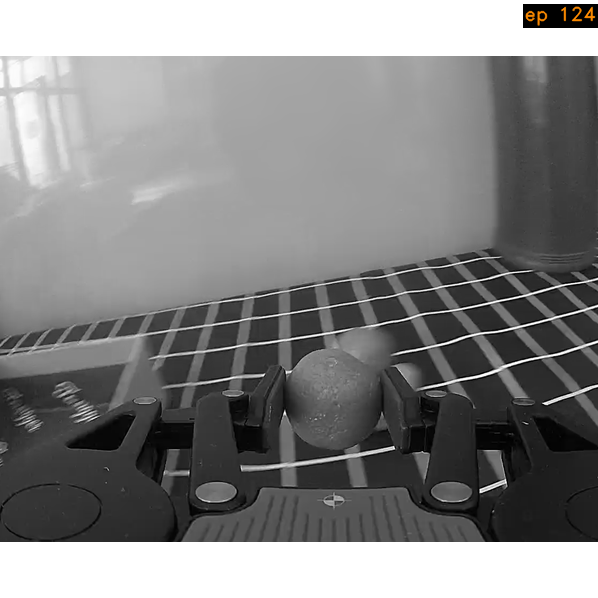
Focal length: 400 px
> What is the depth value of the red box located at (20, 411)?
0.293 meters.
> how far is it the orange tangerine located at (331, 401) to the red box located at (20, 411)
0.326 meters.
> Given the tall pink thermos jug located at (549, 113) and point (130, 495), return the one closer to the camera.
Point (130, 495).
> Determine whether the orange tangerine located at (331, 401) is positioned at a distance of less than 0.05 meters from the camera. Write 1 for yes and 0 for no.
0
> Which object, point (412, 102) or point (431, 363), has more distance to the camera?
Point (412, 102).
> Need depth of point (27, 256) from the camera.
0.458 meters.
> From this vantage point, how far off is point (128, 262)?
0.471 meters.
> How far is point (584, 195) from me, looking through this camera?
0.335 meters.
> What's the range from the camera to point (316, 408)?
0.122 meters.
